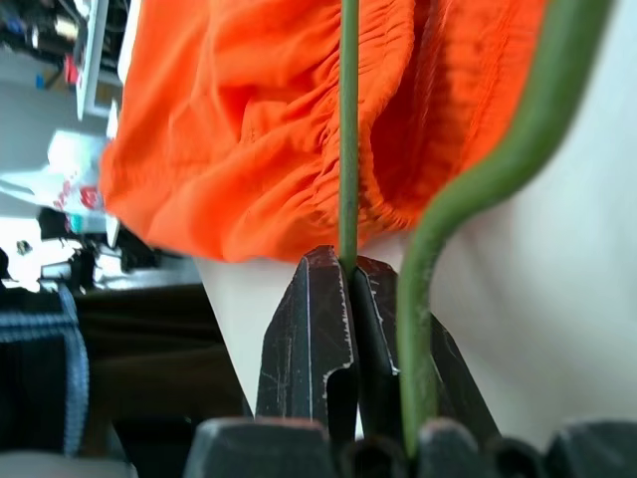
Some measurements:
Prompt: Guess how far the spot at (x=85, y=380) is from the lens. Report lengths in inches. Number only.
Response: 22.7

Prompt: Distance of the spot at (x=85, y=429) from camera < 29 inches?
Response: Yes

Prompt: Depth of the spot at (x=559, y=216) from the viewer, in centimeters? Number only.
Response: 10.1

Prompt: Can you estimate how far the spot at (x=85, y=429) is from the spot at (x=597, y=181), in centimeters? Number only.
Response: 67.8

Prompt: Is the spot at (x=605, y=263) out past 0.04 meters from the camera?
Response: Yes

